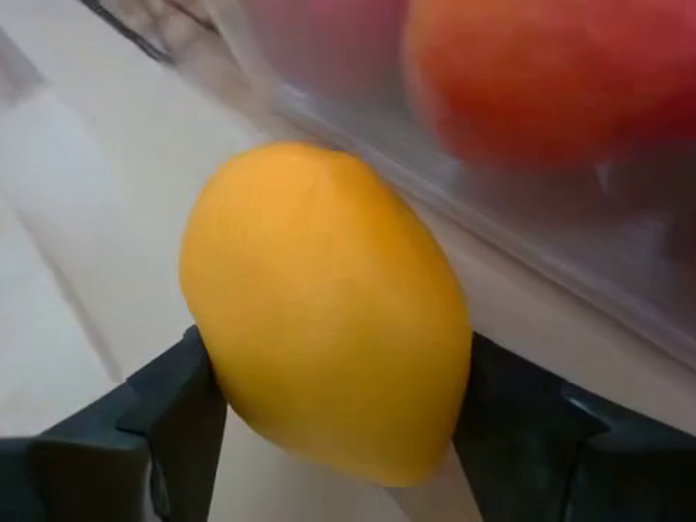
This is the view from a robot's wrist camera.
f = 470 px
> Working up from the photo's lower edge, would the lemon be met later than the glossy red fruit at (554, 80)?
no
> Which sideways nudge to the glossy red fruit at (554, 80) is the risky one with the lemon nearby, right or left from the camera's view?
left
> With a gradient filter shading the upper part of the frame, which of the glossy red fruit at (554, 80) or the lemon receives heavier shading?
the glossy red fruit
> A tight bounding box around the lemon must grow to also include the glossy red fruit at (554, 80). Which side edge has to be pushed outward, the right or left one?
right
